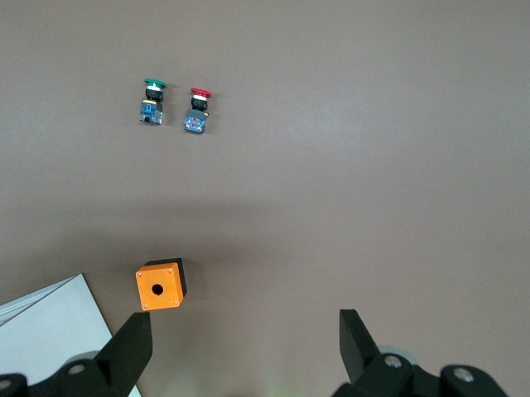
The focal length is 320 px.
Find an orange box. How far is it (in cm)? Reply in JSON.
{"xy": [161, 280], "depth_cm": 60.2}
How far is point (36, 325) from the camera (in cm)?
50.2
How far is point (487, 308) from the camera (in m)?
0.68
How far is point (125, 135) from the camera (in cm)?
62.6
